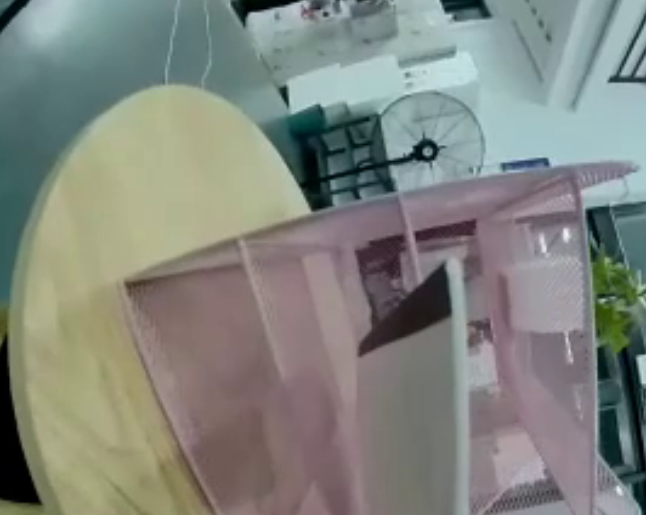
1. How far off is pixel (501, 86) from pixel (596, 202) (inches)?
~58.2in
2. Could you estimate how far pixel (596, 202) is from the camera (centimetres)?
~285.2cm
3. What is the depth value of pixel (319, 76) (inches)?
~135.5in
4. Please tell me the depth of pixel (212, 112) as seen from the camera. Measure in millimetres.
~362mm
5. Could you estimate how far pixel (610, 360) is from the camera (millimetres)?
~2450mm
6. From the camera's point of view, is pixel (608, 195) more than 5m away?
No
